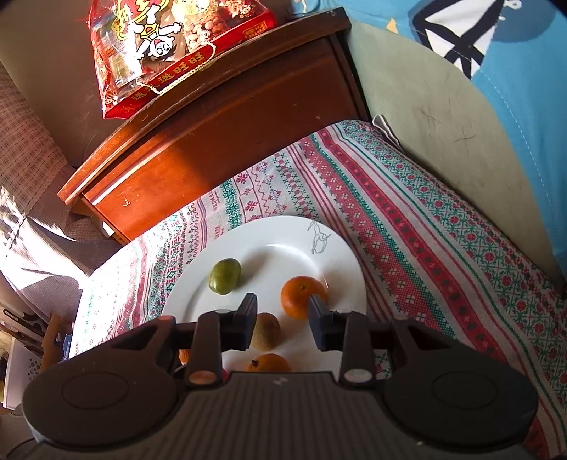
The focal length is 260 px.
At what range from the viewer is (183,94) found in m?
0.264

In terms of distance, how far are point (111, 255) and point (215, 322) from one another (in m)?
0.639

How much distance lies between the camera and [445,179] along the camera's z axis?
217 millimetres

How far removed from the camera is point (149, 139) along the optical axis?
0.306m

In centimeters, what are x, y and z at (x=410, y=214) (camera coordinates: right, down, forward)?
(10.9, -2.0, 20.2)

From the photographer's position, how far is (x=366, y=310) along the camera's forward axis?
0.580 feet

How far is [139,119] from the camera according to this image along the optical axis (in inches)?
10.68

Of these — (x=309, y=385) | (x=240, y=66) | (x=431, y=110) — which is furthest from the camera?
(x=240, y=66)

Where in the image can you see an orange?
(300, 295)

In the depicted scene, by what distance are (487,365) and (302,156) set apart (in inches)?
12.60

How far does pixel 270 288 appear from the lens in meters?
0.227

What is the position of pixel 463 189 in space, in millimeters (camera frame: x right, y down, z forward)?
(162, -43, 190)

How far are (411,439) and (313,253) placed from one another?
190 millimetres

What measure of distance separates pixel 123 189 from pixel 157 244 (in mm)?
103

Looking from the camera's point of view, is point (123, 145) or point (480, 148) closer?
point (480, 148)

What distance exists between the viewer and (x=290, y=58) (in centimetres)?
26.4

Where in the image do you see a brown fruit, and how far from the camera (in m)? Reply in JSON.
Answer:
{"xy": [266, 330], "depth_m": 0.179}

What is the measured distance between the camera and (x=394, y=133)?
28.8 cm

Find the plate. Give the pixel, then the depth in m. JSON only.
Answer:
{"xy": [283, 233], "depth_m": 0.253}

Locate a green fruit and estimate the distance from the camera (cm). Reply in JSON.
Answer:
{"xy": [224, 276], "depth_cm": 23.2}

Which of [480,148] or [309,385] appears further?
[480,148]
